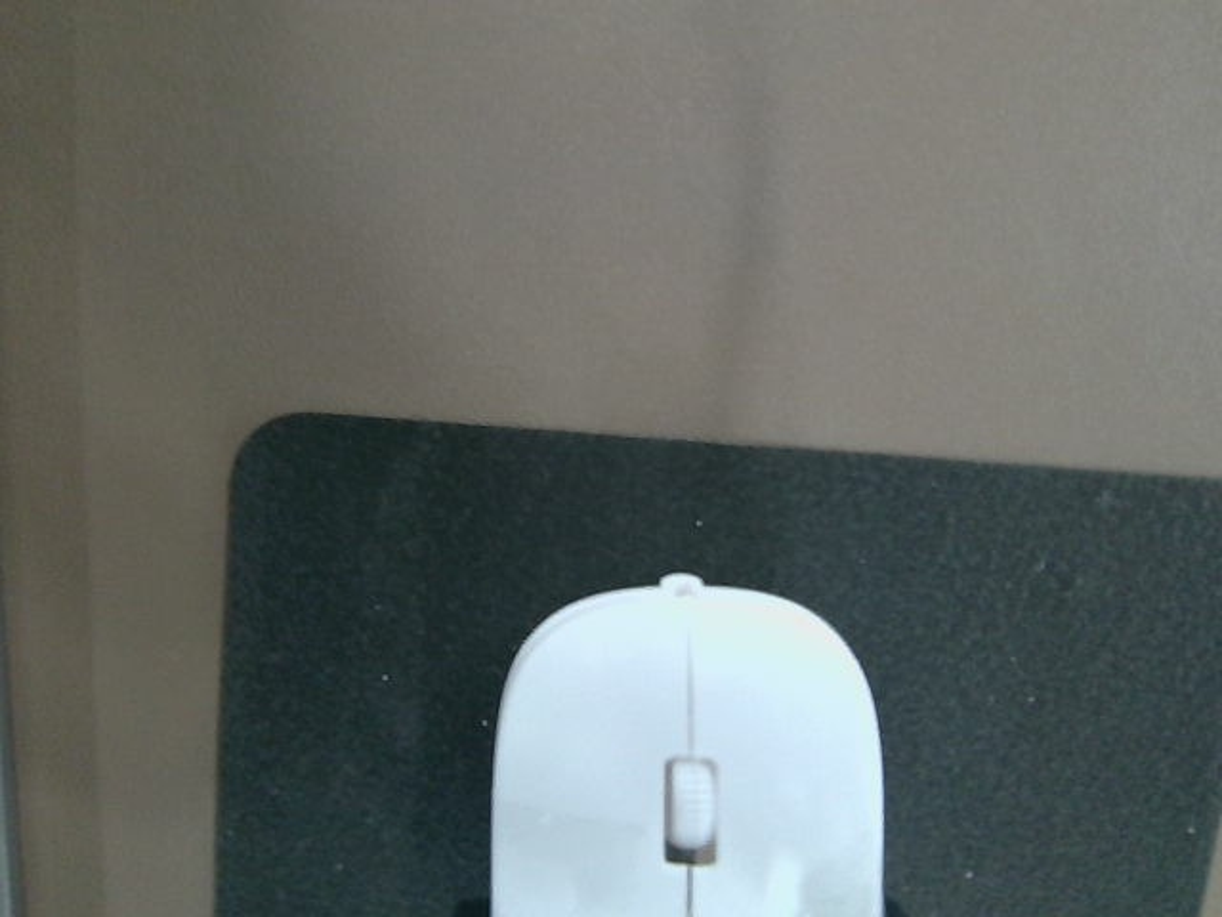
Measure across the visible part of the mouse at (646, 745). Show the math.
Real size ≈ 5.3 cm
Opposite edges: (495, 745), (879, 745)
Apparent size = 879 − 495 = 384 px
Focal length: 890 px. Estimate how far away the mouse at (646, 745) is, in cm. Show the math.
Depth = focal length × real size ÷ apparent size = 890 × 5.3 ÷ 384 = 12.3 cm
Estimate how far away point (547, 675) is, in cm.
12.3
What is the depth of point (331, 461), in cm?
14.7
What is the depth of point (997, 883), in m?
0.186
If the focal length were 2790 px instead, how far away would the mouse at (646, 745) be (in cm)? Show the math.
Depth = focal length × real size ÷ apparent size = 2790 × 5.3 ÷ 384 = 38.5 cm
